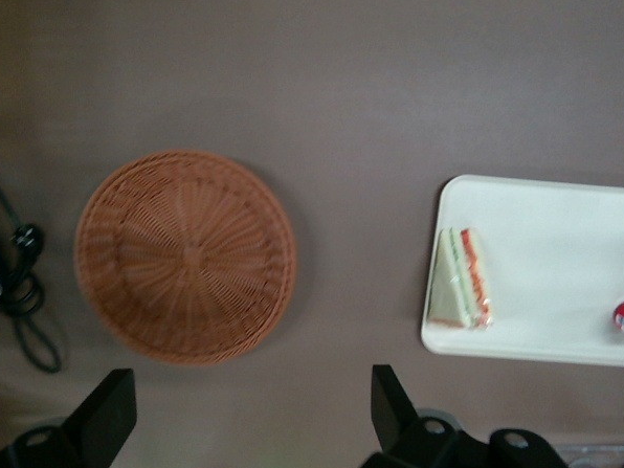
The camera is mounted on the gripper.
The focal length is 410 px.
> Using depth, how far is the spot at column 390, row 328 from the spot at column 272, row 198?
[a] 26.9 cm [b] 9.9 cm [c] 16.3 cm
a
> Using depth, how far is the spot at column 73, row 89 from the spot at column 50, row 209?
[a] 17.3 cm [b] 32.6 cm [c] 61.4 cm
a
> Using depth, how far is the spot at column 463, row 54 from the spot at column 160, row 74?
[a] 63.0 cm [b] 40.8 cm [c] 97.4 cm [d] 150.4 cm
b
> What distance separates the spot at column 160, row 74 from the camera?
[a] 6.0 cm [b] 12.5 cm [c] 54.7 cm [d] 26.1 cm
c
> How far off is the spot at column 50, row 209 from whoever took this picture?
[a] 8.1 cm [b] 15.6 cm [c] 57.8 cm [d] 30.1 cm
c
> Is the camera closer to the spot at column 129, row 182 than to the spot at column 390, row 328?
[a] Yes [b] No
a
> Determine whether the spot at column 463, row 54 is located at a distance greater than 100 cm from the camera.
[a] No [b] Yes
a
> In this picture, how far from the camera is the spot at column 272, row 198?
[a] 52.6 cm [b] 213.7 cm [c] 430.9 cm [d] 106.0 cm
a
